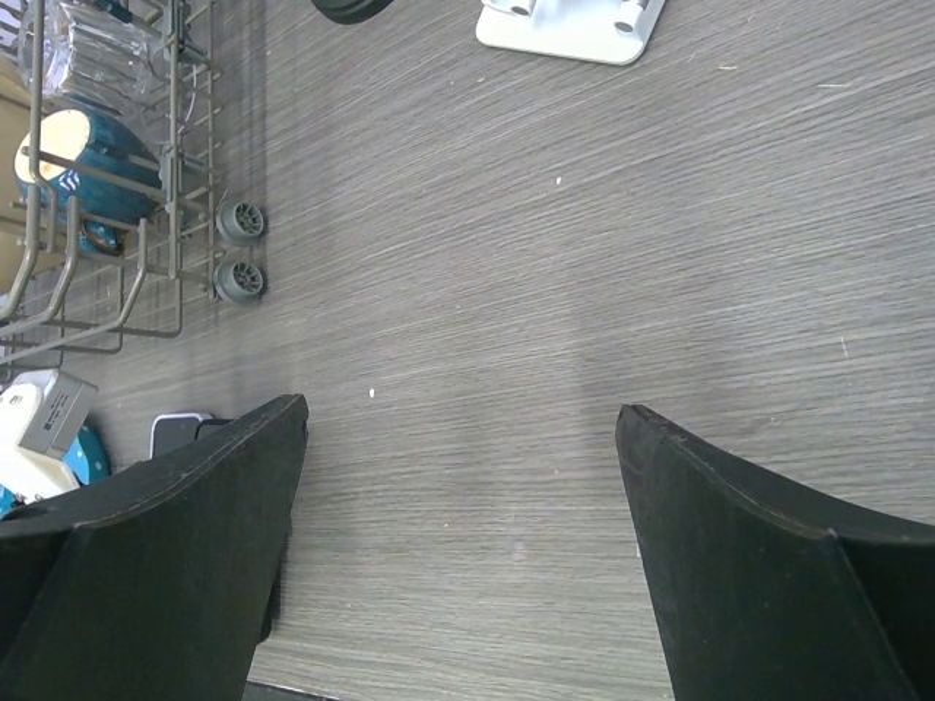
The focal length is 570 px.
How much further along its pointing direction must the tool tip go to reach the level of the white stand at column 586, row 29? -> Approx. 0.244 metres.
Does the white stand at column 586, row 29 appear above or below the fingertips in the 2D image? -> In the 2D image, the white stand at column 586, row 29 is above the fingertips.
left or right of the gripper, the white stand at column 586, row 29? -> It's right for the white stand at column 586, row 29.
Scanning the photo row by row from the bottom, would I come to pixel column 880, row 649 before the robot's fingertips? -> Yes.
